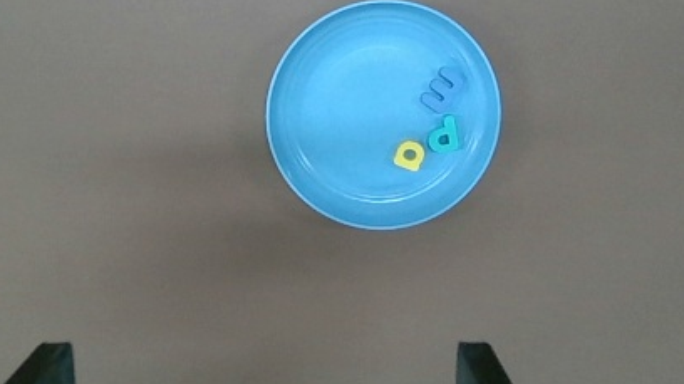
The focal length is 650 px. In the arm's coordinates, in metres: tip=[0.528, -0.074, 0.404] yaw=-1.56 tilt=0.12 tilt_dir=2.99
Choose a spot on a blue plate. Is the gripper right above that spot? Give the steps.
Blue plate: at (346, 113)
Where the gripper would land: (306, 86)
Error right in the picture: about 0.034 m
Error up in the picture: about -0.024 m
Picture right, in the arm's axes = (cos(yaw), sin(yaw)) = (cos(-1.56), sin(-1.56)) = (0.011, -1.000)
Picture up, in the arm's axes = (-sin(yaw), cos(yaw)) = (1.000, 0.011)
Move = error right * picture right + error up * picture up = 0.034 * (0.011, -1.000) + (-0.024) * (1.000, 0.011) = (-0.024, -0.034) m
New position = tip + move = (0.528, -0.074) + (-0.024, -0.034) = (0.504, -0.108) m
Length of the move = sqrt((-0.024)^2 + (-0.034)^2) = 0.042 m
Lined up (within 0.02 m)? 0.042 >= 0.02, so no
